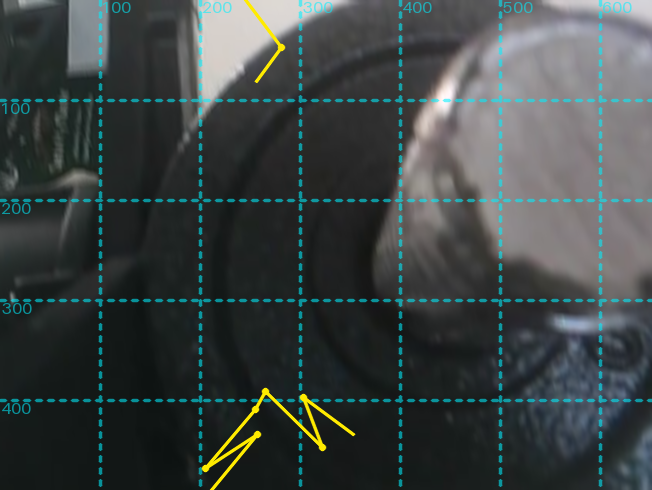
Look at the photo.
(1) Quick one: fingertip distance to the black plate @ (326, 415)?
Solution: About 0.028m.
